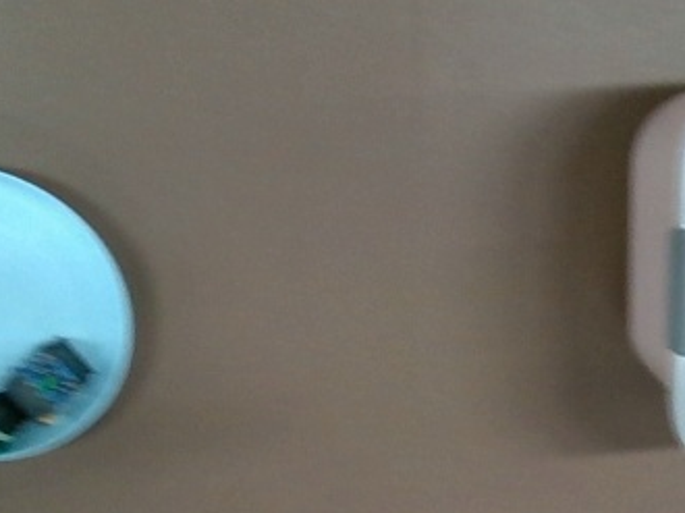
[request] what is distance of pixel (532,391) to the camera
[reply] ~55.2 centimetres
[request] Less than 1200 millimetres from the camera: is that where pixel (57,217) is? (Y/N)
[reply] Y
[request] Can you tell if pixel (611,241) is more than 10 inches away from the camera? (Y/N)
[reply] Y
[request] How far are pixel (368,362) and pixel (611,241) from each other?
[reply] ~18.4 centimetres
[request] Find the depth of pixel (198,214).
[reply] ~52.5 centimetres
